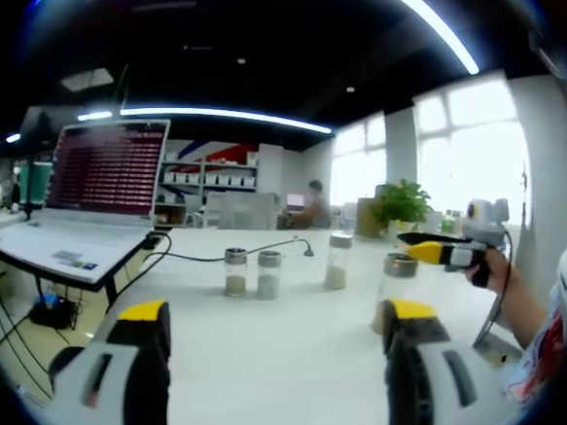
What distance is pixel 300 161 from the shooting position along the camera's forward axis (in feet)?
18.97

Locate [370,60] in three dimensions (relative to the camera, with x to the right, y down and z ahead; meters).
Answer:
(1.113, -1.927, 1.876)

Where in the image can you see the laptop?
(83,207)

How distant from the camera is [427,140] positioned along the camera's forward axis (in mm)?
2217

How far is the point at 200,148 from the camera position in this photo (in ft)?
16.44

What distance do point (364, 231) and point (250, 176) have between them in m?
4.47

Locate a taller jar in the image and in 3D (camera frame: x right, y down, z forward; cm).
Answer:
[337, 262], at (12.2, 11.0, 43.3)

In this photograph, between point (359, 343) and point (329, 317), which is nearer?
point (359, 343)

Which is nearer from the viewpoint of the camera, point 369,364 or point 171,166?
point 369,364

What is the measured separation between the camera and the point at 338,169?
432.2 centimetres

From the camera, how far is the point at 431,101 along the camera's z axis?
202.2 centimetres

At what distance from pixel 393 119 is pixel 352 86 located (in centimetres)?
89.3

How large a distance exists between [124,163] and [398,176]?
327.1cm

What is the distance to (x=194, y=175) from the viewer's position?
480.4 cm

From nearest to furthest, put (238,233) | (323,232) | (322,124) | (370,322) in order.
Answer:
(370,322)
(238,233)
(323,232)
(322,124)

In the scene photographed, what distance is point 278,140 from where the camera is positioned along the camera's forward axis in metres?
5.57

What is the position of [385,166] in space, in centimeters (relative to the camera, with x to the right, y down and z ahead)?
(173.1, -77.4, 307.6)

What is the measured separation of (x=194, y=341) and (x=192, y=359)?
0.04m

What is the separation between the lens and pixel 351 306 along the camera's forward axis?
350mm

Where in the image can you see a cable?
[200,260]
